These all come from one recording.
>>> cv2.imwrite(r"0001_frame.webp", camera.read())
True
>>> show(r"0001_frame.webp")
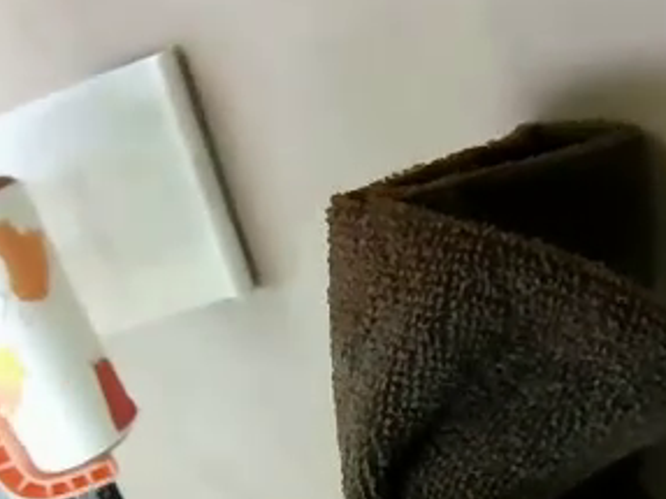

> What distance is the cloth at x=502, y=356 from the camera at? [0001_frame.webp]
I'd say 11.8 cm.
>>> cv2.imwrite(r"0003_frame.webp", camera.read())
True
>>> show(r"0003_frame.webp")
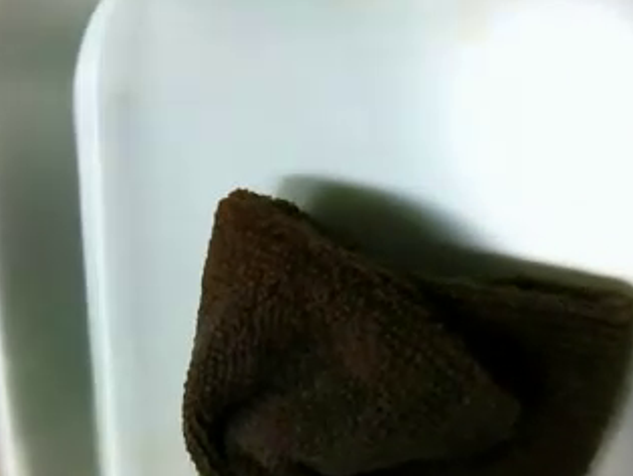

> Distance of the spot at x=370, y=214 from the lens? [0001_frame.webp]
Approximately 12.9 cm.
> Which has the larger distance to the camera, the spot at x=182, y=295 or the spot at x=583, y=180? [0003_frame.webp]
My answer is the spot at x=182, y=295.
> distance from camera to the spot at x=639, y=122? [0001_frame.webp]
Approximately 17.8 cm.
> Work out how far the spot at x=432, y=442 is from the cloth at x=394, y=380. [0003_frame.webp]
About 1.4 cm apart.
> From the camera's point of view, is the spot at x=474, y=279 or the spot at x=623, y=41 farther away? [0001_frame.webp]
That would be the spot at x=623, y=41.
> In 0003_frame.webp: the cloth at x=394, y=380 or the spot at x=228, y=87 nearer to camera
Pretty sure it's the cloth at x=394, y=380.
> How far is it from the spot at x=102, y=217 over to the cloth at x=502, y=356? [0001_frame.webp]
About 27.0 cm.
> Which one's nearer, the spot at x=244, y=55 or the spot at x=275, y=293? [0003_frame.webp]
Looks like the spot at x=275, y=293.
